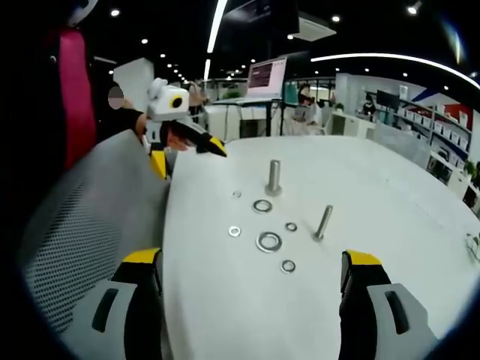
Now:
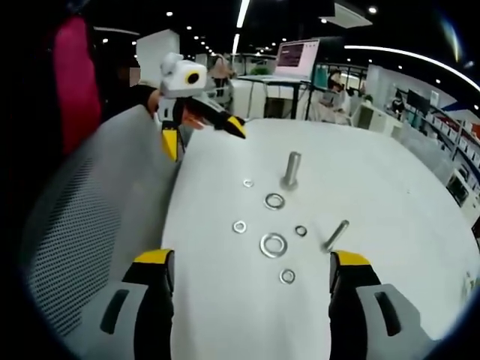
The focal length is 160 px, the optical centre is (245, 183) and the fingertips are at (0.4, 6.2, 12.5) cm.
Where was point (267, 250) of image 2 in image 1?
[263, 247]
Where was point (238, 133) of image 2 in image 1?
[219, 152]
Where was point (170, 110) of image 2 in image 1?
[157, 133]
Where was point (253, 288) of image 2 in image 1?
[258, 281]
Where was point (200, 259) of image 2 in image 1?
[201, 263]
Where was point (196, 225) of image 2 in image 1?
[193, 235]
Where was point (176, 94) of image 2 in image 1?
[162, 117]
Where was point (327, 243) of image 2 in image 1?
[317, 232]
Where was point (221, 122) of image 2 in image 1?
[204, 143]
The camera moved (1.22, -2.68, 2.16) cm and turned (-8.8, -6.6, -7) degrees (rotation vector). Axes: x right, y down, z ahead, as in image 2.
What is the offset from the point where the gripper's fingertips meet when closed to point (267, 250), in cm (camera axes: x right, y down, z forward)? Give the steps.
Match in image 1: (263, 247)
Lens distortion: small
With the camera's turn undone = (263, 247) rotated by (8.8, 6.6, 7) degrees = (274, 224)
Shift in y = 224 - 250 = -26 px
Pixels from centre = 224 - 183 = 41 px
Depth = (focal length × move down - pixels from centre × move ahead) / shift = (160 × (-2.68) - 41 × 2.16) / (-26) = (-428.8 - 88.56) / (-26) = -517.36 / (-26) = 19.9 cm
Right of the camera ≈ 2.9 cm
Down from the camera ≈ 9.0 cm
Offset = (right, down, depth) - fingertips = (2.9, 9.0, 19.9) - (0.4, 6.2, 12.5) = (2.5, 2.8, 7.4) cm
Between the fingers? no
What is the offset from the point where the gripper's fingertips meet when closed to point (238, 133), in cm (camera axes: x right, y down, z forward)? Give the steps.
Match in image 1: (219, 152)
Lens distortion: small
With the camera's turn undone = (219, 152) rotated by (8.8, 6.6, 7) degrees = (243, 124)
Shift in y = 124 - 133 = -9 px, too small to triangulate
Depth by eye ≈ 29.0 cm
Right of the camera ≈ -1.4 cm
Down from the camera ≈ -9.5 cm
Offset = (right, down, depth) - fingertips = (-1.4, -9.5, 29.0) - (0.4, 6.2, 12.5) = (-1.8, -15.7, 16.5) cm
Between the fingers? no
